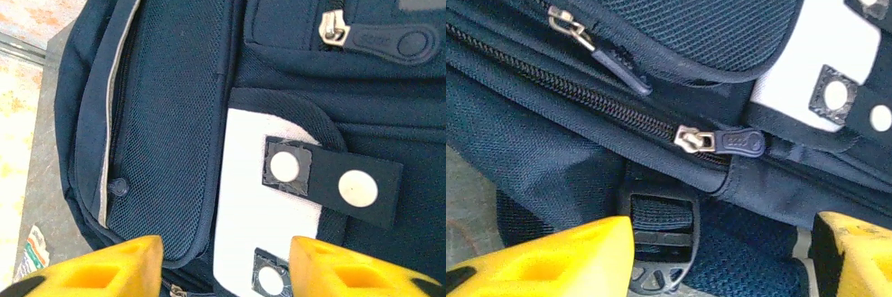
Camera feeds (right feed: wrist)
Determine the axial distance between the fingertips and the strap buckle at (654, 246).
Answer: 2.8 centimeters
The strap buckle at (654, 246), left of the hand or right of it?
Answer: left
